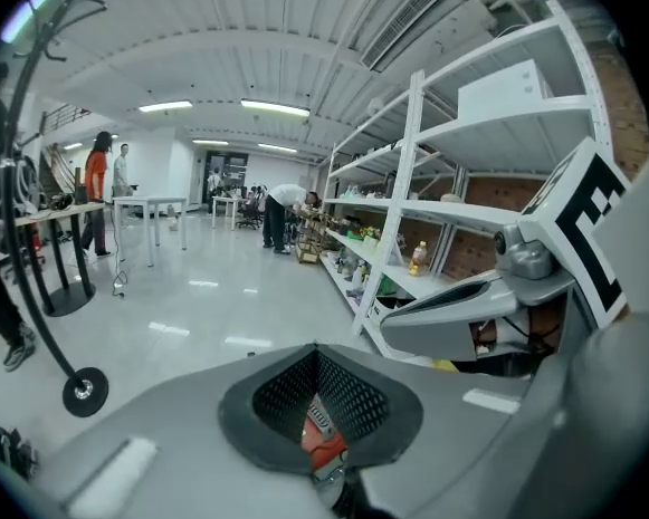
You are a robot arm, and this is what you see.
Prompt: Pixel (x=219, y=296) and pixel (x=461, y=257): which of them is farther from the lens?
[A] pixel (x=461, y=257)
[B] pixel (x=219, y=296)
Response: [B] pixel (x=219, y=296)

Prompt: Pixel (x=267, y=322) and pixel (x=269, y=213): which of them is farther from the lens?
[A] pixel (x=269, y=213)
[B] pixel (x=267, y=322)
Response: [A] pixel (x=269, y=213)

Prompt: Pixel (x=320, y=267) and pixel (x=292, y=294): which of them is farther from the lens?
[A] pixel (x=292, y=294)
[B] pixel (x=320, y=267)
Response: [B] pixel (x=320, y=267)

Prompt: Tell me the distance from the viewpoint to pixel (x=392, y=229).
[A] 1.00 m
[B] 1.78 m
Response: [A] 1.00 m

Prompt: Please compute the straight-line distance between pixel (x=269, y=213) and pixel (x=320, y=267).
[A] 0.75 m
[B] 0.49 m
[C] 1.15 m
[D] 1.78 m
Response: [C] 1.15 m

